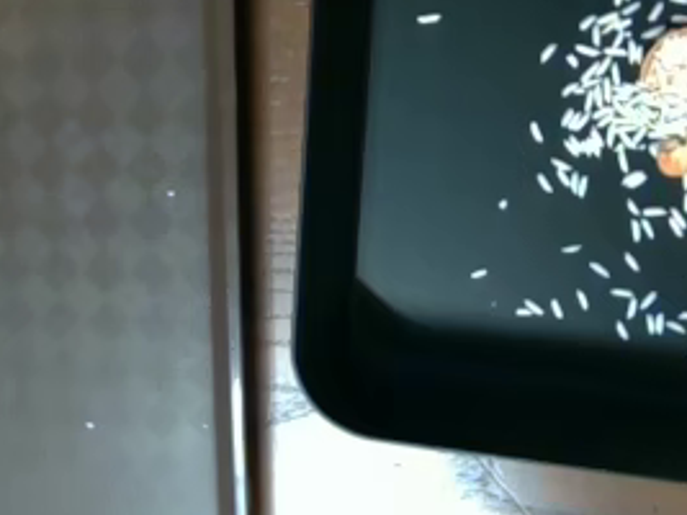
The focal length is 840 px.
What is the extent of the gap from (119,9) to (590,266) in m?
0.168

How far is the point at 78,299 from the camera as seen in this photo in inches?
11.37

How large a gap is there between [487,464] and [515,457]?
0.043m

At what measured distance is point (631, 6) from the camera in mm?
236

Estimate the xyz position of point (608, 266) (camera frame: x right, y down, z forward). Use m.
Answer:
(0.080, 0.003, 0.253)

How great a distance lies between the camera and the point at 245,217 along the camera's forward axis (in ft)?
0.896

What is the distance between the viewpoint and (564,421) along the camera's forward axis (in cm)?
25.6

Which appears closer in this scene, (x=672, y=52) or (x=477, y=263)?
(x=672, y=52)

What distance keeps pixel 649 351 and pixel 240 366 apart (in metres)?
0.131

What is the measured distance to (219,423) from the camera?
28.8cm

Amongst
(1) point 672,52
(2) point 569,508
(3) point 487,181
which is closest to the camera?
(1) point 672,52

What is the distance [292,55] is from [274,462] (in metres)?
0.138

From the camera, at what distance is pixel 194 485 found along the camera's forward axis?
0.970 feet

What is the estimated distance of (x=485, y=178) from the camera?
254 mm

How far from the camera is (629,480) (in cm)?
26.9

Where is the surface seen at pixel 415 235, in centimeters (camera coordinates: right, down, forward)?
(2.3, -0.7, 26.2)

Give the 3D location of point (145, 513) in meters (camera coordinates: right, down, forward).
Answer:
(-0.071, 0.092, 0.302)

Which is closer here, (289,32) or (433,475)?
(289,32)

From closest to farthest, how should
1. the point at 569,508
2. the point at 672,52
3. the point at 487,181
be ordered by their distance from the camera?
the point at 672,52 → the point at 487,181 → the point at 569,508

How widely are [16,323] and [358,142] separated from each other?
139mm

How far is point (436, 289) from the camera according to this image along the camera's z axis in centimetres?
26.5

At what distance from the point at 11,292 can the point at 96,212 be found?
45 millimetres

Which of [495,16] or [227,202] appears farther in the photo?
[227,202]
